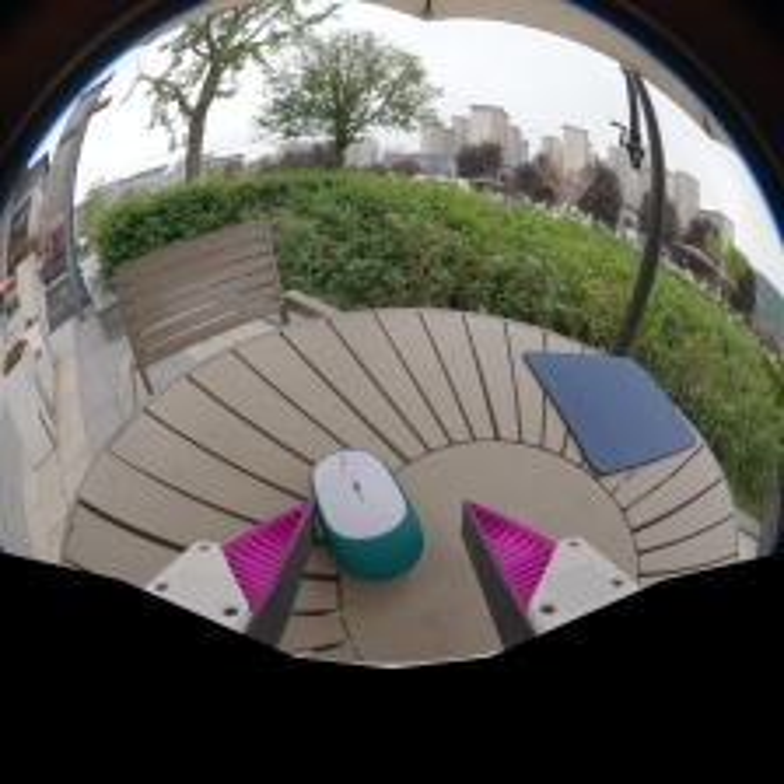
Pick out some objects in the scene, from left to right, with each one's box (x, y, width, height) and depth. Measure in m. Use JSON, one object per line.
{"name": "brown slatted chair", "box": [116, 220, 171, 176], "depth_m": 0.607}
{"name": "blue mouse pad", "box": [522, 350, 174, 122], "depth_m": 0.305}

